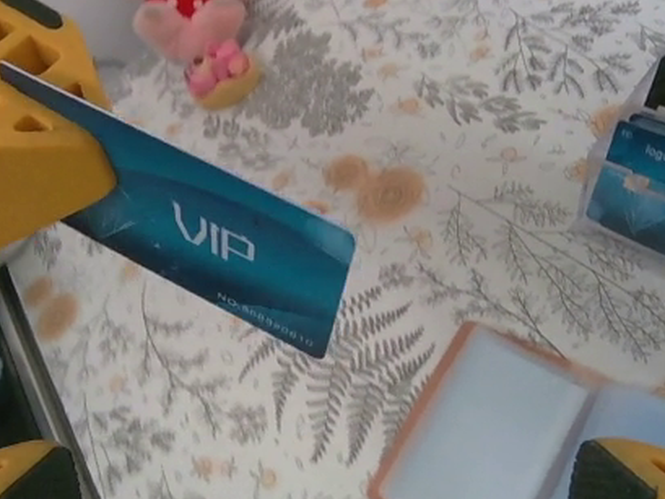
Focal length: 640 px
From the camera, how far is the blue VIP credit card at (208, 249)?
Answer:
5.8in
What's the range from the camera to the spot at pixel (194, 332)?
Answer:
16.5in
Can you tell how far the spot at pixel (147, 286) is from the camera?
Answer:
18.1in
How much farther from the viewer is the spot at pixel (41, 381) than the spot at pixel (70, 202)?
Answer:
12.2in
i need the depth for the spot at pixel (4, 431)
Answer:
16.6in
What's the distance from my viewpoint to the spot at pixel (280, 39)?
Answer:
22.3in
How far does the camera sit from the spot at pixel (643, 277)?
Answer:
12.7in
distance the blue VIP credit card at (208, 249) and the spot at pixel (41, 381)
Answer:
14.4in
